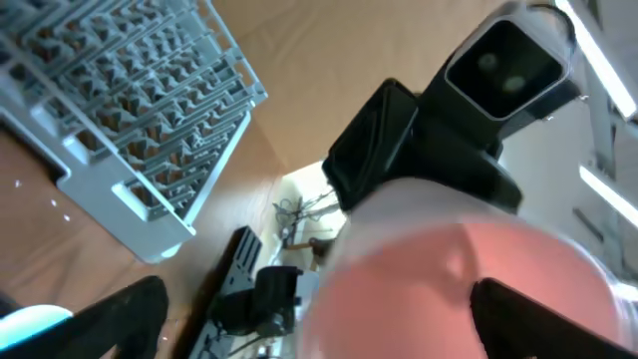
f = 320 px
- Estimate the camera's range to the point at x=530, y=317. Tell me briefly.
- The camera depth at the point at x=530, y=317 is 7.1 cm.
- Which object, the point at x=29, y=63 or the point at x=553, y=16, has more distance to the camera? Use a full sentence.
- Of the point at x=29, y=63 and the point at x=553, y=16, the one farther from the camera is the point at x=29, y=63.
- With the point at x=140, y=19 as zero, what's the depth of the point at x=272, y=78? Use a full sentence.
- Compared with the point at x=140, y=19, the point at x=272, y=78 is farther from the lens by 27.6 cm.
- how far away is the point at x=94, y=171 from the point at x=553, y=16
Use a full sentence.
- As the crow flies, the point at x=553, y=16 to the point at x=94, y=171 is 44.1 cm.
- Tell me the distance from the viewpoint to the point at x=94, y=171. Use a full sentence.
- Relative to the camera, the point at x=94, y=171 sits at a depth of 37.3 cm.
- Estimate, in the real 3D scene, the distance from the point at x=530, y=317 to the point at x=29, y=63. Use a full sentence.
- Going straight from the point at x=530, y=317 to the point at x=29, y=63 covers 42.6 cm.
